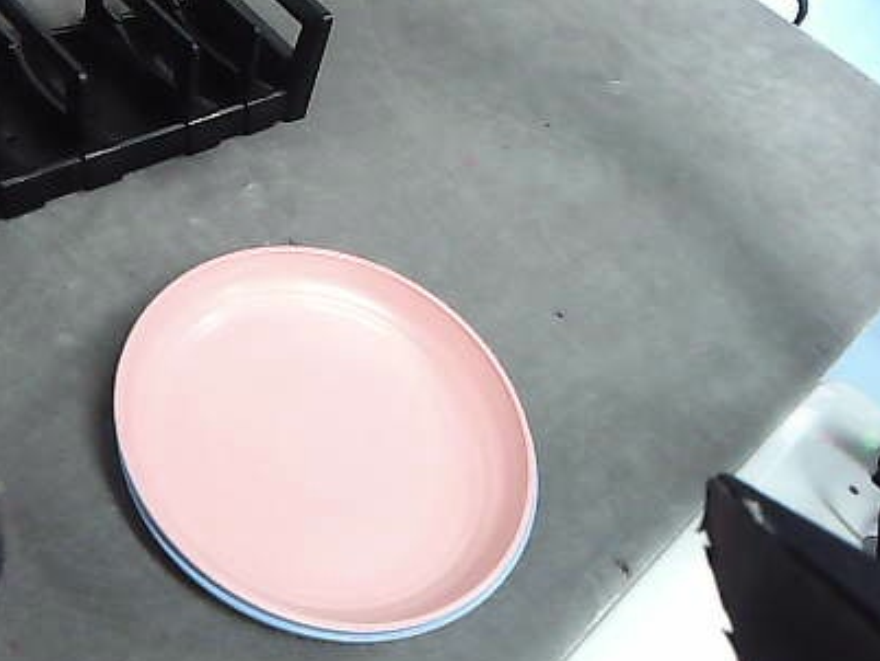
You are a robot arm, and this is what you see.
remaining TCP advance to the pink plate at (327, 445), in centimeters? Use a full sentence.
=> Ignoring sideways offset, the pink plate at (327, 445) is ahead of the fingertips along the gripper's pointing direction by 31.6 cm.
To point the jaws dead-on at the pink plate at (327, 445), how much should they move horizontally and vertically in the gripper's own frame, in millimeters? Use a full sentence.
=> The in-plane displacement from the gripper axis to the pink plate at (327, 445) amounts to 15 mm left and 176 mm down.
